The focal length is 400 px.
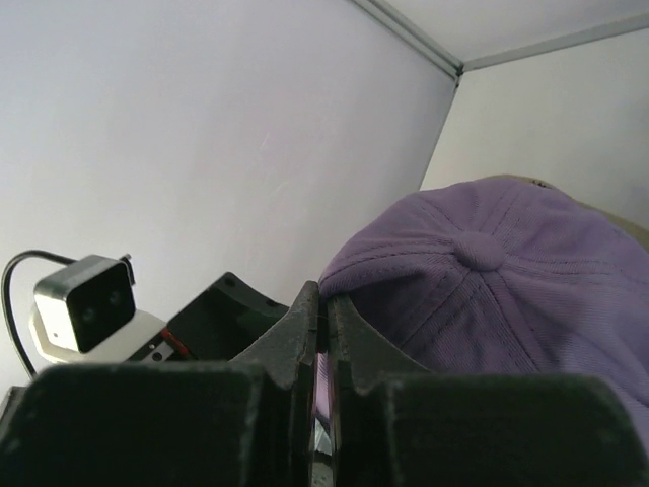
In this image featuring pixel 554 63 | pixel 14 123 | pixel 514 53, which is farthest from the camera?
pixel 514 53

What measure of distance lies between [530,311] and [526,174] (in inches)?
22.04

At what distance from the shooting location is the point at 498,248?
0.514ft

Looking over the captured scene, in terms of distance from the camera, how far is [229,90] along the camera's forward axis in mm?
691

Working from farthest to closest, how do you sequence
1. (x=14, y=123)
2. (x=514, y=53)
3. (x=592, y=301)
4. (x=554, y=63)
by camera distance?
(x=514, y=53) → (x=554, y=63) → (x=14, y=123) → (x=592, y=301)

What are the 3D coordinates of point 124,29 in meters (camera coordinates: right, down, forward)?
(-0.312, -0.327, 0.601)

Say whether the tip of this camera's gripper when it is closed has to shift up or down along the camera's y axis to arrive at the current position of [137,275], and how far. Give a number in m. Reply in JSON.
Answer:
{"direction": "down", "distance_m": 0.039}

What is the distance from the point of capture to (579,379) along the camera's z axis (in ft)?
0.114

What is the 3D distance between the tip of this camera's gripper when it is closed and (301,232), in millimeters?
666

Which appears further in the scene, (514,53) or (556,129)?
(514,53)

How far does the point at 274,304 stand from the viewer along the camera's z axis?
0.276 meters

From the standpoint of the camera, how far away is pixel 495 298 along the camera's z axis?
15.3 centimetres

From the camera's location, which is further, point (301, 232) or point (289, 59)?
point (301, 232)

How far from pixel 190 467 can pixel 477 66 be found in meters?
0.933

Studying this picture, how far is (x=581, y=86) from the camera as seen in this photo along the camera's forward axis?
1.977ft

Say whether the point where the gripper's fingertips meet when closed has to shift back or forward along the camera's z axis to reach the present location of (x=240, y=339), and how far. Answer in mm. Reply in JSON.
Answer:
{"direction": "forward", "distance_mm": 116}

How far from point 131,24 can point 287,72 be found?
0.859 ft

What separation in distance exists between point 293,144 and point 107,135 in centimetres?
31.7

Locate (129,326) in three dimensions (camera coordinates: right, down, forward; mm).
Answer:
(-123, 51, 244)

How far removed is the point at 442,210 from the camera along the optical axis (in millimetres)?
167

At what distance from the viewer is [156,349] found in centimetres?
23.7

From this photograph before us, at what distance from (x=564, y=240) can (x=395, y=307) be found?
77mm

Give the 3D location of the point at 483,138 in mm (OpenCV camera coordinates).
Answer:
(291, -196, 738)

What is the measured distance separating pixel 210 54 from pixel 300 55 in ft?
0.547

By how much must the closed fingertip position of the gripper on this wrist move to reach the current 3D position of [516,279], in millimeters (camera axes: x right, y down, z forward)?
(76, -3, 4)

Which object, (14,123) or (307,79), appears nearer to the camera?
(14,123)

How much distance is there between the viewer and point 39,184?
0.589 metres
